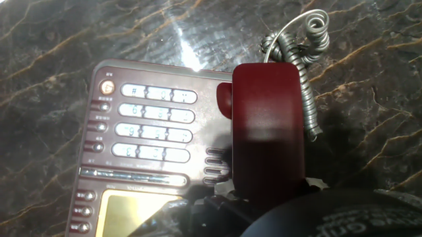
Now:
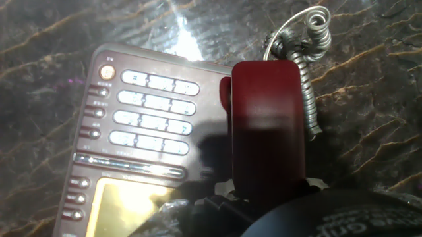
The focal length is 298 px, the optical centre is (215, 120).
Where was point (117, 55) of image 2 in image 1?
[115, 70]
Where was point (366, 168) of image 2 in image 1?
[374, 164]
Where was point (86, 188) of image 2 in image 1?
[92, 201]
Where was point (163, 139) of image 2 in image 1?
[164, 148]
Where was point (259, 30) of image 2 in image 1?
[253, 34]
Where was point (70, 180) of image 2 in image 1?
[77, 194]
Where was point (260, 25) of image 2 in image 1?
[254, 29]
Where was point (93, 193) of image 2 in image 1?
[99, 205]
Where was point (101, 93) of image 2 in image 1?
[103, 107]
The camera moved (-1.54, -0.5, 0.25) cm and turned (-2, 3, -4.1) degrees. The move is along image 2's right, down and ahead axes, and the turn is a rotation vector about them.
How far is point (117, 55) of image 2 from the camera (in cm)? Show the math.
Match in image 1: (115, 70)
Lens distortion: small
Without the rotation = (115, 70) rotated by (2, -3, 4.1) degrees = (101, 50)
Shift in x = 101 - 117 = -16 px
Pixels from centre = 101 - 215 = -114 px
Depth = (focal length * move right - pixels from centre * move ahead) / shift = (298 * (-1.54) - (-114) * 0.25) / (-16) = (-458.92 - (-28.5)) / (-16) = -430.42 / (-16) = 26.9 cm
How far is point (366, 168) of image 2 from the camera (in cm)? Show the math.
Match in image 1: (374, 164)
Lens distortion: small
Without the rotation = (374, 164) rotated by (2, -3, 4.1) degrees = (351, 163)
Shift in x = 351 - 366 = -15 px
Pixels from centre = 351 - 215 = 136 px
Depth = (focal length * move right - pixels from centre * move ahead) / shift = (298 * (-1.54) - 136 * 0.25) / (-15) = (-458.92 - 34) / (-15) = -492.92 / (-15) = 32.9 cm
